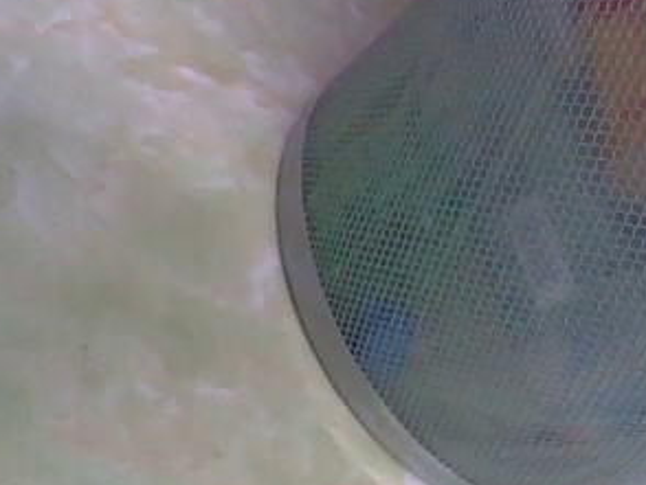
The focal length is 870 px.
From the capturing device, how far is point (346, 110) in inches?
12.56

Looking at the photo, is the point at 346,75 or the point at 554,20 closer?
the point at 554,20

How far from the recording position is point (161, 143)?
0.314 metres

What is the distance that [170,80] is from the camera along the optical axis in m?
0.330

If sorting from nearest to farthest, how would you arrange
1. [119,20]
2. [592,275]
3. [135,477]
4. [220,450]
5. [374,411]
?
[592,275], [135,477], [220,450], [374,411], [119,20]

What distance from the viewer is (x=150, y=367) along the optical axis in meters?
0.272

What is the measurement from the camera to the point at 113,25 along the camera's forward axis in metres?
0.323

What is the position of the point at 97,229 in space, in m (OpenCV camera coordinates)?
(-0.071, -0.004, 0.282)

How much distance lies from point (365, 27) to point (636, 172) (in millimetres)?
241

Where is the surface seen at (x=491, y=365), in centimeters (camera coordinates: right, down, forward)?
(5.1, 3.7, 25.5)

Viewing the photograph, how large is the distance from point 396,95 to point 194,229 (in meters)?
0.084

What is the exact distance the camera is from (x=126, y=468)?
0.829 feet

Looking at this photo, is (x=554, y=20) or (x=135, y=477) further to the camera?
(x=135, y=477)

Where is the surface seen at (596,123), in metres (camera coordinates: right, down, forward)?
(0.069, -0.030, 0.213)

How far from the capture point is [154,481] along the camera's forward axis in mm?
256

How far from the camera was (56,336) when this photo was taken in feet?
0.845

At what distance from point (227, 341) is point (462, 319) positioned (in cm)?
8.3

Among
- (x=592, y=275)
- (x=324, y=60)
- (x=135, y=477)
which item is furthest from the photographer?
(x=324, y=60)

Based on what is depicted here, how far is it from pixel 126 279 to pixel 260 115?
4.01 inches

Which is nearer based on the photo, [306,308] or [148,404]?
[148,404]

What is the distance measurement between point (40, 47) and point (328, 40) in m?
0.143

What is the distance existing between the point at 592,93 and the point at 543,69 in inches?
0.69

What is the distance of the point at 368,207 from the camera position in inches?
11.23
